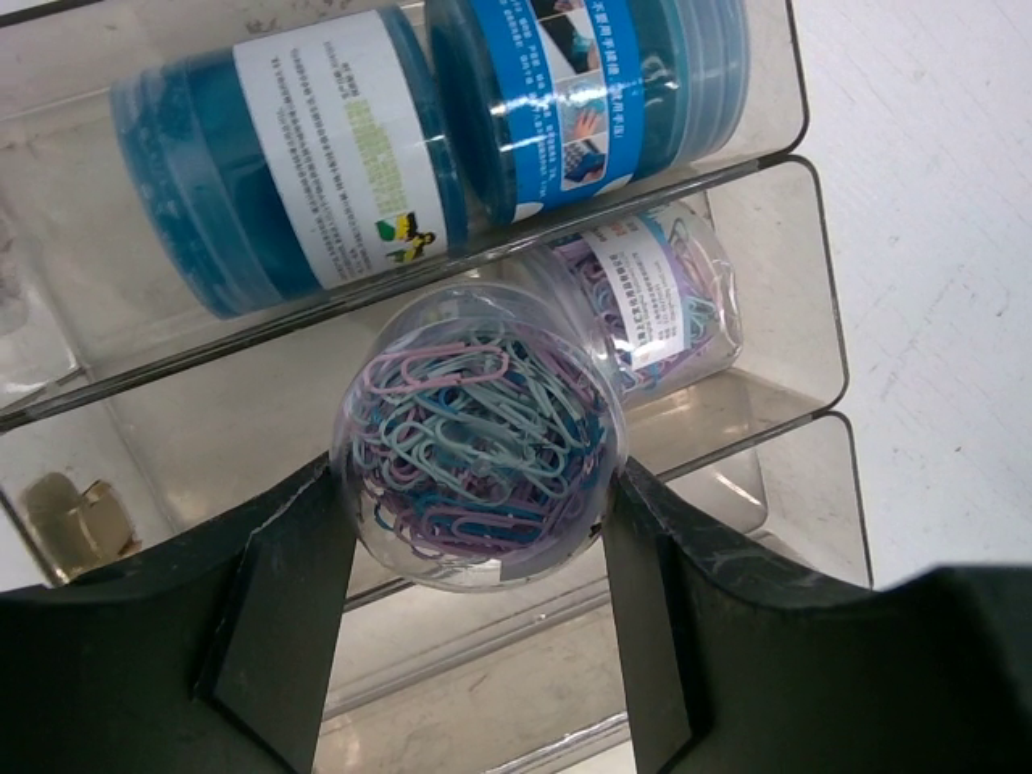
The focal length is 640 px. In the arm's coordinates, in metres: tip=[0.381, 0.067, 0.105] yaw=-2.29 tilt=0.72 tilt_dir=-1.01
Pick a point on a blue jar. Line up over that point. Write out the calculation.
Blue jar: pixel (223, 208)
Where the gripper would land: (481, 464)
Offset right in the image ≈ -0.056 m
Offset up in the image ≈ 0.059 m
Image right, in the arm's axes = (cos(yaw), sin(yaw)) = (cos(-2.29), sin(-2.29)) = (-0.659, -0.752)
Image up, in the arm's axes = (-sin(yaw), cos(yaw)) = (0.752, -0.659)
Move = offset right × image right + offset up × image up = -0.056 × (-0.659, -0.752) + 0.059 × (0.752, -0.659) = (0.081, 0.003) m
Goal = tip + move = (0.381, 0.067) + (0.081, 0.003) = (0.462, 0.070) m
Distance to move = √(0.081² + 0.003²) = 0.081 m
Lined up before the move (within 0.02 m)? 0.081 ≥ 0.02, so no
